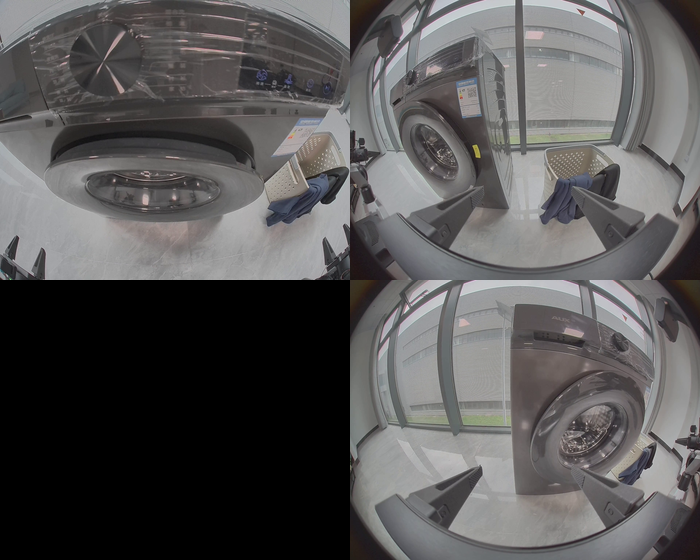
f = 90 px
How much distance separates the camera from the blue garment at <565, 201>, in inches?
13.5 inches.

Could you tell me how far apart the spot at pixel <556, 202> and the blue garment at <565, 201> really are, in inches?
1.6 inches.

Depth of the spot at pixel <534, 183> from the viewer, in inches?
28.4 inches.

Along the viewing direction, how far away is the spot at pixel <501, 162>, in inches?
16.7 inches.

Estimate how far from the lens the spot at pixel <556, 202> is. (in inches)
13.9 inches.

